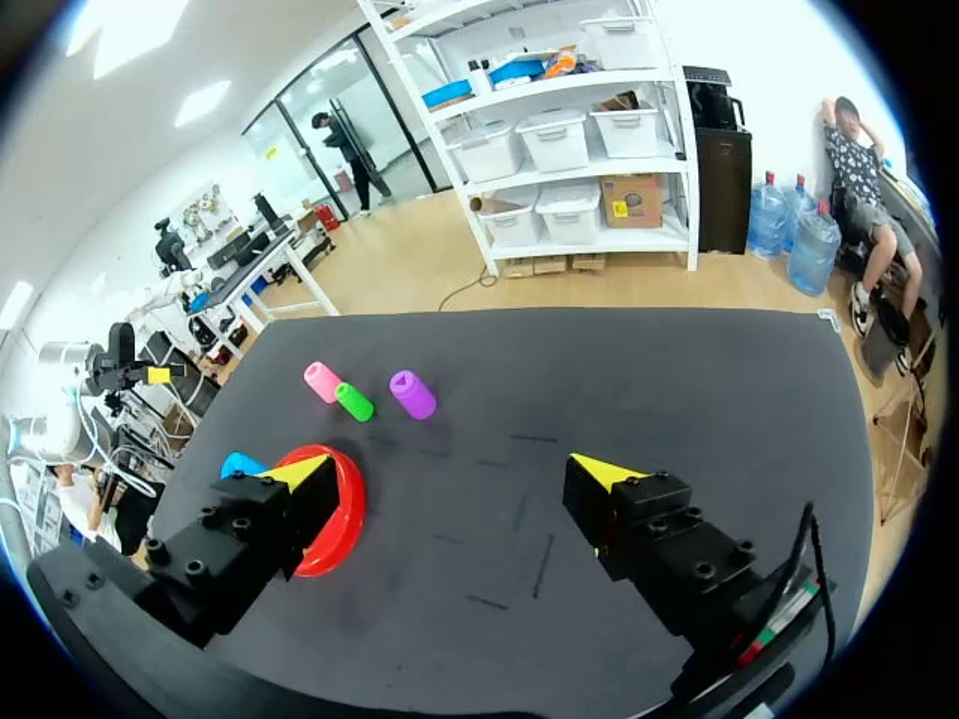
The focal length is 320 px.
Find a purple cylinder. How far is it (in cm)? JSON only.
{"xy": [408, 388], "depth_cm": 32.9}
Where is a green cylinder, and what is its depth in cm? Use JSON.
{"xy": [354, 403], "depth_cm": 37.1}
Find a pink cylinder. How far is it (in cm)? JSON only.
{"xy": [318, 375], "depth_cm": 41.3}
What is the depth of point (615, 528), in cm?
6.9
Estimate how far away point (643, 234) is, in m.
1.309
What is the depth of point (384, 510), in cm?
29.6
